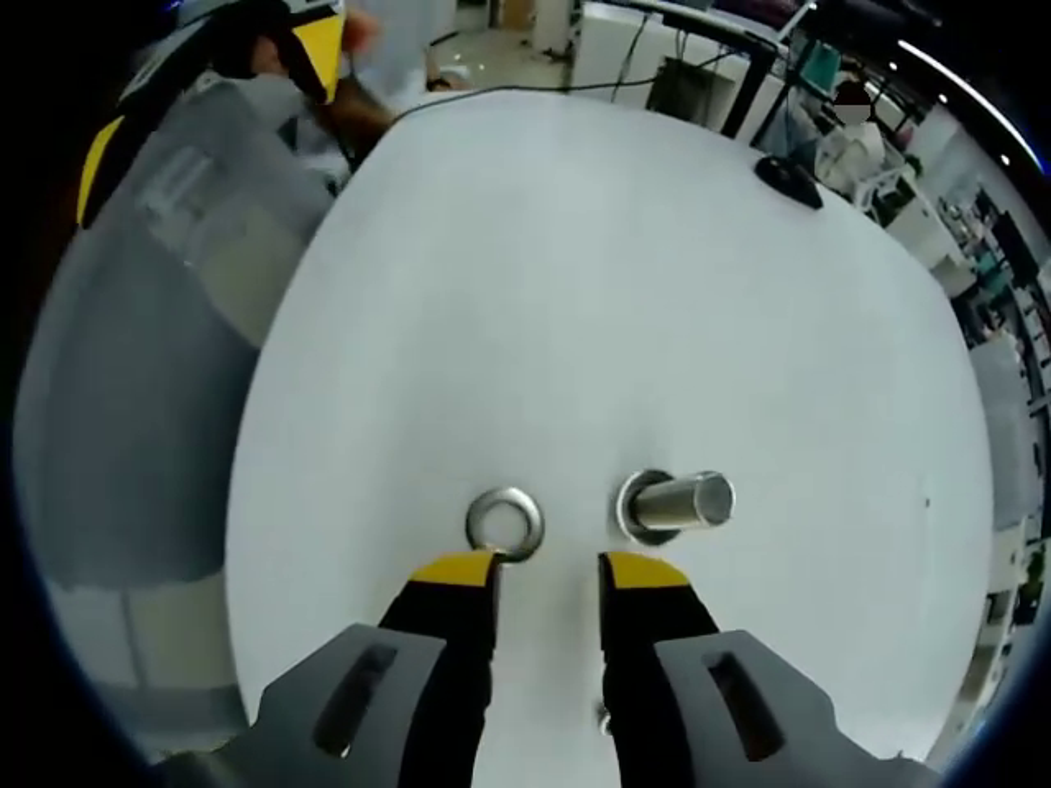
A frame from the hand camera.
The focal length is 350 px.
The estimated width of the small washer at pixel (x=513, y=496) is 3.5 cm.
